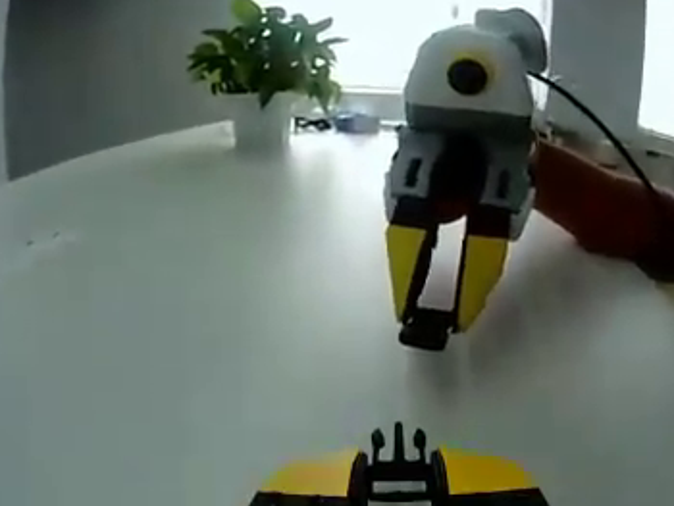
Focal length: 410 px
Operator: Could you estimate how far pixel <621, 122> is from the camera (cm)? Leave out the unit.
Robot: 187.2
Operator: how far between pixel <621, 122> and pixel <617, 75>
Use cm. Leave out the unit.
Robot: 28.2
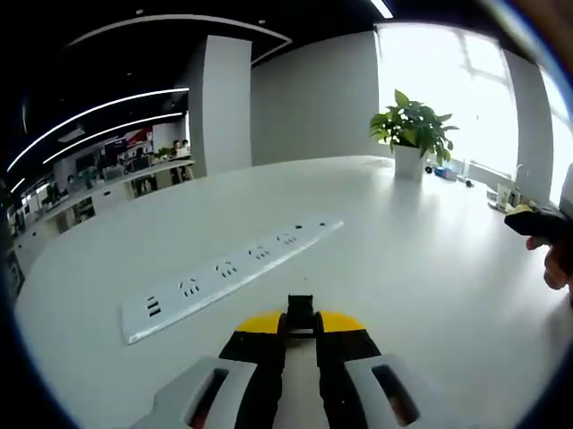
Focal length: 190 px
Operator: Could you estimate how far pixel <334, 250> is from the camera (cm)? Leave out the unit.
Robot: 21.3
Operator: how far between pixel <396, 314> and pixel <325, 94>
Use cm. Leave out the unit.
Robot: 264.3
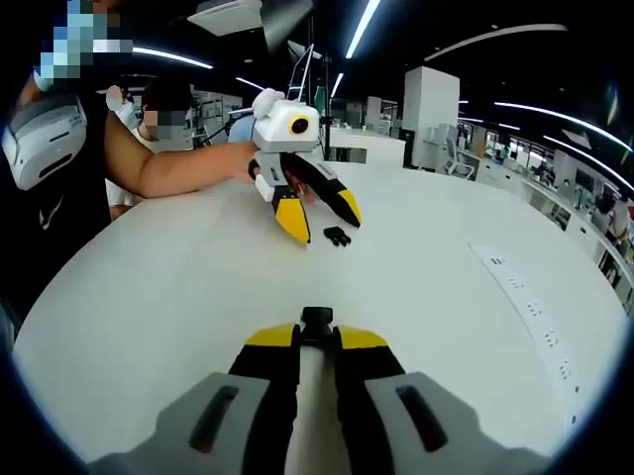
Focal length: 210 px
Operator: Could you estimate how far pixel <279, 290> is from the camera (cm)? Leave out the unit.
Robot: 15.8
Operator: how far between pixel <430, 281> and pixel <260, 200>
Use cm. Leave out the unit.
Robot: 26.1
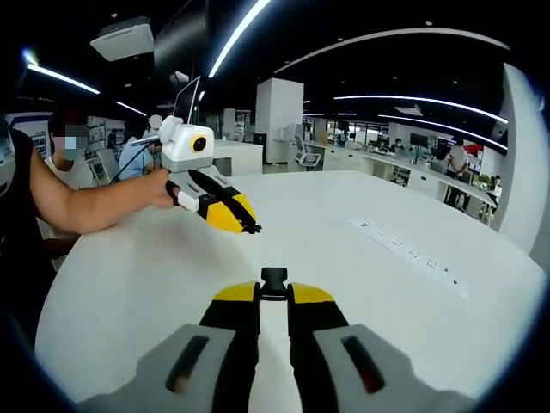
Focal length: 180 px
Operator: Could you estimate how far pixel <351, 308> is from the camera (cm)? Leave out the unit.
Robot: 16.1
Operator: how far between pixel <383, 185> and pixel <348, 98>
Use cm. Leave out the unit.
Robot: 492.1
